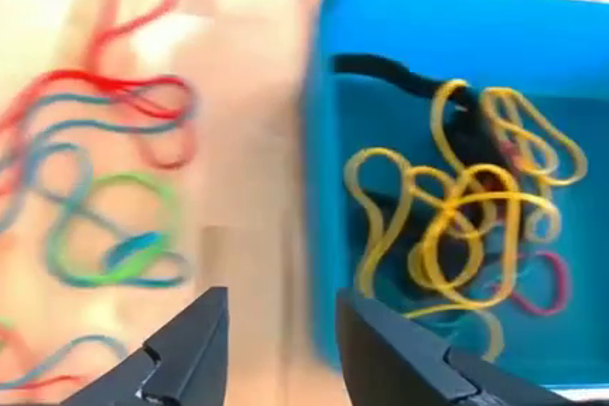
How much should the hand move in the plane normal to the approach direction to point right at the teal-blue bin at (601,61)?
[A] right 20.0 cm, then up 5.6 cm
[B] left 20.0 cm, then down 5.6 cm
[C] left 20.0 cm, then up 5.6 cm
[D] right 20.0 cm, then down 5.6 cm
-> [A] right 20.0 cm, then up 5.6 cm
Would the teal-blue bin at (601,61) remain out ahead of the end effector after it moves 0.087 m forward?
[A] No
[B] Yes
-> [B] Yes
